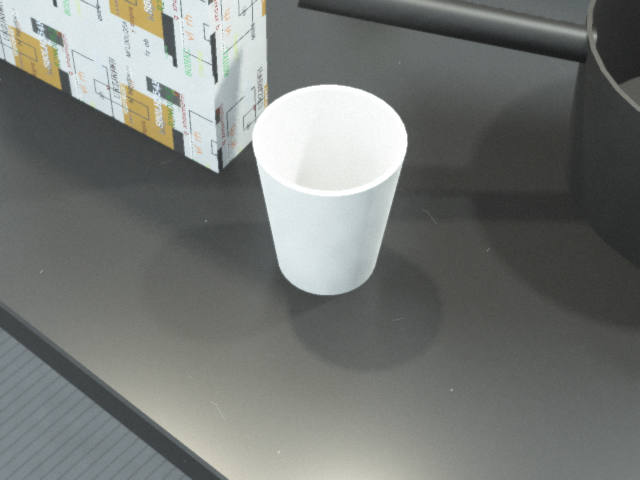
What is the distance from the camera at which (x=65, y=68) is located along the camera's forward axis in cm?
93.5

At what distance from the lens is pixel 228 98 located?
87.5cm

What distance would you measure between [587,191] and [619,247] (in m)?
0.039

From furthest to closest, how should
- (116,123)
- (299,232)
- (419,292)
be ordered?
(116,123), (419,292), (299,232)

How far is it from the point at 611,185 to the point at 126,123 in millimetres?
313

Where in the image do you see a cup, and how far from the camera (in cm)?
[328,158], 84.9 cm

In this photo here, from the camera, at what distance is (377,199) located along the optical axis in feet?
2.565

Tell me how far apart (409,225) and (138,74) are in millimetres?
191

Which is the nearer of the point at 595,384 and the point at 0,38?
the point at 595,384

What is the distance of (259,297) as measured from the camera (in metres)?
0.846

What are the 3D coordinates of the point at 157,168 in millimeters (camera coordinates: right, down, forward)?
(-103, -45, 912)

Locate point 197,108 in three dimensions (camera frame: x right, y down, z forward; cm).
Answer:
(-7.4, -8.0, 87.6)

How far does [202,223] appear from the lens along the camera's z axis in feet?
2.895

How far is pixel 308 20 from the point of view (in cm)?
100.5

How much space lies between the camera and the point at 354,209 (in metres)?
0.777

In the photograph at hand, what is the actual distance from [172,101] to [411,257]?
175mm

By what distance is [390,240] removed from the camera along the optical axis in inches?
34.46

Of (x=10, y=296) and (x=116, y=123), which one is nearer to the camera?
(x=10, y=296)
